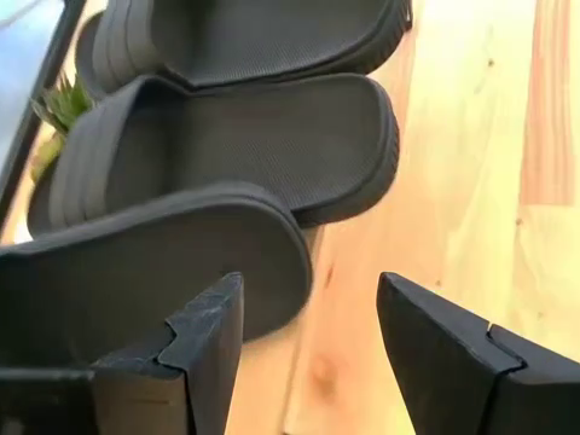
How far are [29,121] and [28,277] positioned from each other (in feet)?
1.72

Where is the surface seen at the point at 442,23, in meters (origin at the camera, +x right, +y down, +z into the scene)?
(0.147, -0.188, 0.388)

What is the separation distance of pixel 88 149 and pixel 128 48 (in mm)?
66

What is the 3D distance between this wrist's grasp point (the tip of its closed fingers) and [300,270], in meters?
0.07

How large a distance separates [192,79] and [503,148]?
10.17 inches

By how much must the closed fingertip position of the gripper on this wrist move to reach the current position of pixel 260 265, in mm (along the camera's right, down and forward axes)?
(-16, 1, 64)

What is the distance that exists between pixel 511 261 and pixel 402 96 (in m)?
0.18

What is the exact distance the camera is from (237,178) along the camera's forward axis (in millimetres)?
204

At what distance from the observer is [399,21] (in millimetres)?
203

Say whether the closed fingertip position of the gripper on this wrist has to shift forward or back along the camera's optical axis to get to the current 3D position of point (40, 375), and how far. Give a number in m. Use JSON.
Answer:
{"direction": "back", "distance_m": 0.077}

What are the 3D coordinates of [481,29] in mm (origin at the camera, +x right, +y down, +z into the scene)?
(176, -174, 373)

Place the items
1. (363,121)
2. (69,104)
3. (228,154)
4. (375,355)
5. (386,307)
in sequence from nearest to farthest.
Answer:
1. (386,307)
2. (363,121)
3. (228,154)
4. (375,355)
5. (69,104)

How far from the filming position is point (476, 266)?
1.032 ft

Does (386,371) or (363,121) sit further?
(386,371)

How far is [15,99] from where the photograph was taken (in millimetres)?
2232

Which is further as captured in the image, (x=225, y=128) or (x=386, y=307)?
(x=225, y=128)

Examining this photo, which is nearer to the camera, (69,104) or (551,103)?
(551,103)

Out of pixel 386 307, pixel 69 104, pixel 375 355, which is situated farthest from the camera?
pixel 69 104

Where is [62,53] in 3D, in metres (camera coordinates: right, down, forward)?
(-0.364, -0.262, 0.600)

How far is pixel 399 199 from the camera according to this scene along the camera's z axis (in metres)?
0.35

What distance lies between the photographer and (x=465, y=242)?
323mm

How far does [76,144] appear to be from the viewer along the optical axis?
212mm

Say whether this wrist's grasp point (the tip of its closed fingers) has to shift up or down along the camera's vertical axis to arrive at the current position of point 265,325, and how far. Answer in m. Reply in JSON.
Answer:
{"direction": "down", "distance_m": 0.033}

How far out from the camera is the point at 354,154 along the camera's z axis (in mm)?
182

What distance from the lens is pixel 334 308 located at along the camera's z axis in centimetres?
34.1

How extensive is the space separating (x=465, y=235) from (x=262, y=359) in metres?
0.20

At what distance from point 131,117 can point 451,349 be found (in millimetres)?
194
